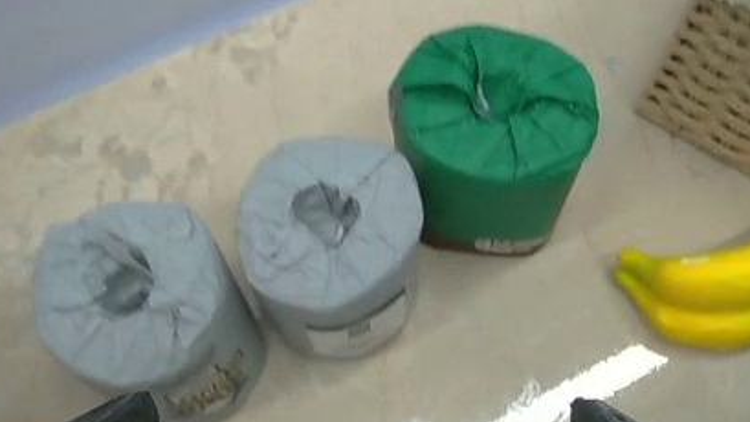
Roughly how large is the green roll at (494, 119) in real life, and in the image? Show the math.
True span ≈ 14.2 cm
Opposite edges: (494, 26), (494, 252)
Span in the image = 252 - 26 = 226 px
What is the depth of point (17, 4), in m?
0.490
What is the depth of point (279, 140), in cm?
53.7
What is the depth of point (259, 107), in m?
0.549
